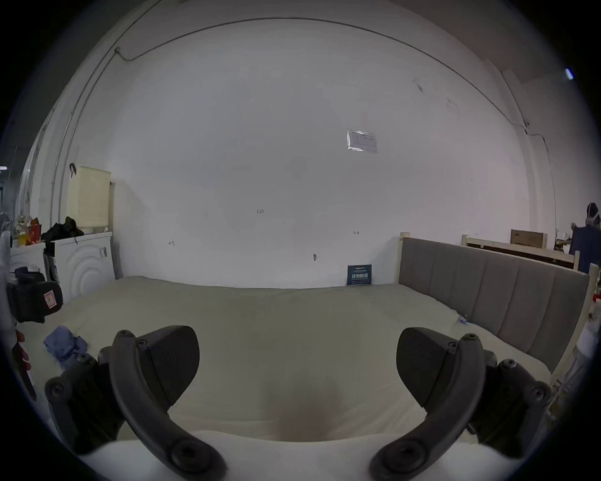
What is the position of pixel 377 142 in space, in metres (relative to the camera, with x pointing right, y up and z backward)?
(0.553, 0.705, -1.069)

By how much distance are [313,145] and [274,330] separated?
105.1cm

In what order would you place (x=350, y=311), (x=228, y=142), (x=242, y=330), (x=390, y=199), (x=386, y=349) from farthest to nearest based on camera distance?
(x=390, y=199) → (x=228, y=142) → (x=350, y=311) → (x=242, y=330) → (x=386, y=349)

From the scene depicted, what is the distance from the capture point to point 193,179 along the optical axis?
0.982 metres

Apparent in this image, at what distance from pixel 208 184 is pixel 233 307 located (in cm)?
75.7

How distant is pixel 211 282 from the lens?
1054mm

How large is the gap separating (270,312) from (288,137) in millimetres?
1015

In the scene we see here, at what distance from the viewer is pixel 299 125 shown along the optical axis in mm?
1009

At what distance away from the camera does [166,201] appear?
0.978m

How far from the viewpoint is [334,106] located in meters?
1.009

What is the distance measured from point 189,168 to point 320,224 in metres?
0.945

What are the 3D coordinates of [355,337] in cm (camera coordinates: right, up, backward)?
(19.0, -33.5, -54.0)

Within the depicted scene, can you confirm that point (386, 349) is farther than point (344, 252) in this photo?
No

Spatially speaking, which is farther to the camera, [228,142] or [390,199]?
[390,199]

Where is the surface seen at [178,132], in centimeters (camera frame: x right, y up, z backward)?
(-87.4, 78.0, -92.2)

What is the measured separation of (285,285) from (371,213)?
2.416 feet

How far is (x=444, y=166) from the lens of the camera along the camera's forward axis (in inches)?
44.72

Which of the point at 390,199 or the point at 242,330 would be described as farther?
the point at 390,199

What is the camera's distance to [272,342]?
521 millimetres

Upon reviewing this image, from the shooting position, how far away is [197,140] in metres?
0.948

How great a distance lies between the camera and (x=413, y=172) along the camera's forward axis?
1.116 meters

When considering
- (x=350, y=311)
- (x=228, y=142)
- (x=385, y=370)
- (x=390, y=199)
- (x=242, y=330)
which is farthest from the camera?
(x=390, y=199)

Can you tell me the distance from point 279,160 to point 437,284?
1131 mm
